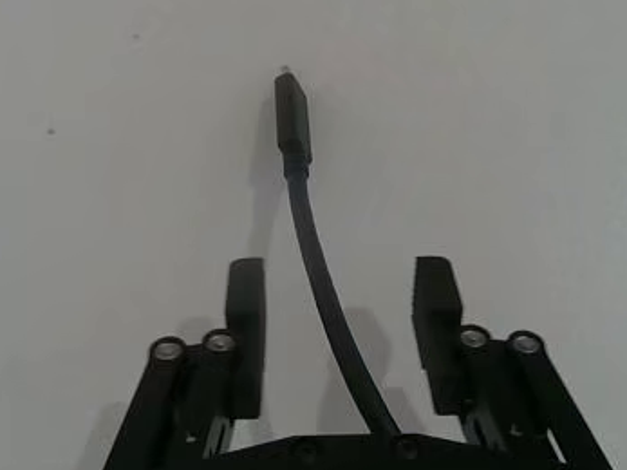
The distance from the camera to the point at column 593, row 360 is 207 mm.
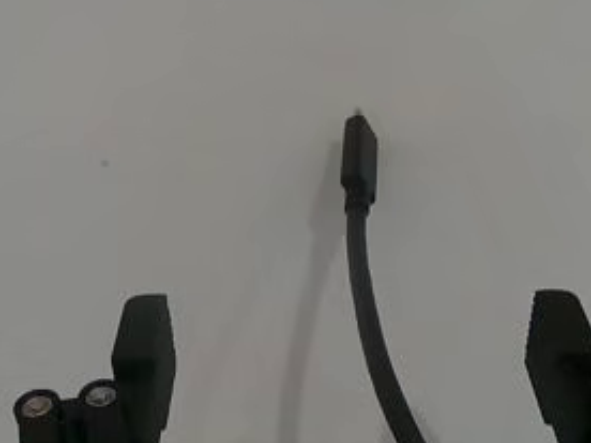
The distance from the camera to the point at column 268, row 67 is 315 mm.
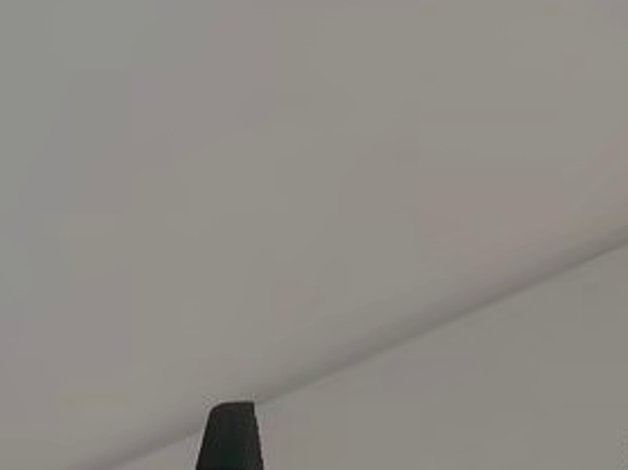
The distance from the camera to the point at column 172, row 338 is 471 mm.
